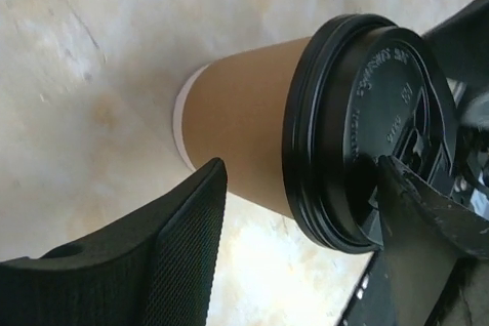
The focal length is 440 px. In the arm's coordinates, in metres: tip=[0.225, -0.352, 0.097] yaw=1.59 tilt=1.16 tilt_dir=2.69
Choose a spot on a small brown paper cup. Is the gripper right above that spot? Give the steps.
Small brown paper cup: at (244, 125)
Spot straight below the gripper: (301, 167)
Error right in the picture ≈ -0.007 m
Error up in the picture ≈ 0.015 m
Picture right, in the arm's axes = (cos(yaw), sin(yaw)) = (cos(1.59), sin(1.59)) = (-0.019, 1.000)
Picture up, in the arm's axes = (-sin(yaw), cos(yaw)) = (-1.000, -0.019)
Move = error right · picture right + error up · picture up = -0.007 · (-0.019, 1.000) + 0.015 · (-1.000, -0.019) = (-0.015, -0.007) m
New position = tip + move = (0.225, -0.352) + (-0.015, -0.007) = (0.210, -0.359) m
Distance to move = √((-0.015)² + (-0.007)²) = 0.017 m
Lined up (within 0.02 m)? 0.017 < 0.02, so yes
